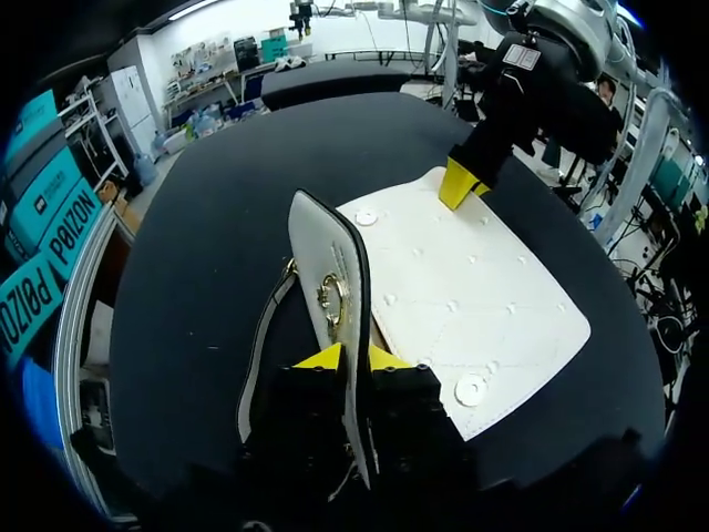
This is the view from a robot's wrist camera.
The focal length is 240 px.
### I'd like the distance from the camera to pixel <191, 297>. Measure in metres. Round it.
0.2

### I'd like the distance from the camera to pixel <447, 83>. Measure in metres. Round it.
1.5

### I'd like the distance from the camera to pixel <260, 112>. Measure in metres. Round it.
3.0

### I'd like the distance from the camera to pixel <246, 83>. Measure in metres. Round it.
3.0

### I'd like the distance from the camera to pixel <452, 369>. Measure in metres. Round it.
0.1

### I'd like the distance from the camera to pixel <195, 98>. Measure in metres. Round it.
2.7

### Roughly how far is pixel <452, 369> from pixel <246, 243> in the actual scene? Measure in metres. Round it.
0.2

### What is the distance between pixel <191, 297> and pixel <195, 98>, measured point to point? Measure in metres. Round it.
4.9

